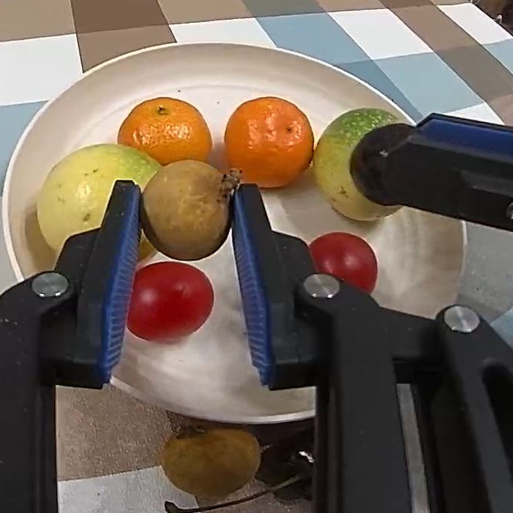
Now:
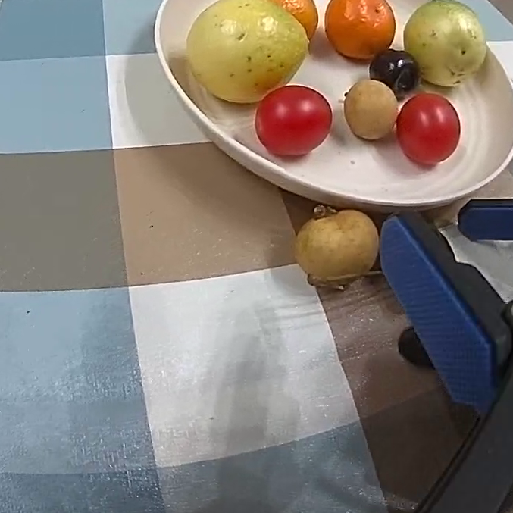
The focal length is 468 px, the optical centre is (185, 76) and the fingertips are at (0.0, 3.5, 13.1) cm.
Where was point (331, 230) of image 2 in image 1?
[194, 457]
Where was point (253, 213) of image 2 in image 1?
[124, 405]
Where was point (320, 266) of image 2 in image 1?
[186, 489]
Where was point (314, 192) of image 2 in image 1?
[181, 409]
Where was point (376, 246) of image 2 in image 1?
[255, 464]
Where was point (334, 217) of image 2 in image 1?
[200, 440]
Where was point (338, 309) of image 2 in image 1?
[219, 510]
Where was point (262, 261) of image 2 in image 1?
[134, 460]
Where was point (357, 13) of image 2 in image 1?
[263, 138]
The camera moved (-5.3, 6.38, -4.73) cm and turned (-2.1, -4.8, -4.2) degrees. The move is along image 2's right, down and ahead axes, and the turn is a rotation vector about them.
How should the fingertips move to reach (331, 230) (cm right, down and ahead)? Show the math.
Match in image 1: (194, 457)
Lens distortion: too large to triangulate
Depth by eye ≈ 17.0 cm
Right of the camera ≈ 5.7 cm
Down from the camera ≈ 6.0 cm
From the fingertips = (right, down, depth) - fingertips = (5.7, 6.0, 17.0) - (0.0, 3.5, 13.1) = (5.7, 2.5, 3.9) cm
Between the fingers? no
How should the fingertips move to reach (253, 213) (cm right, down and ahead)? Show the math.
Match in image 1: (124, 405)
Lens distortion: too large to triangulate
Depth by eye ≈ 20.9 cm
Right of the camera ≈ 3.1 cm
Down from the camera ≈ 6.3 cm
From the fingertips = (right, down, depth) - fingertips = (3.1, 6.3, 20.9) - (0.0, 3.5, 13.1) = (3.1, 2.8, 7.8) cm
Between the fingers? no
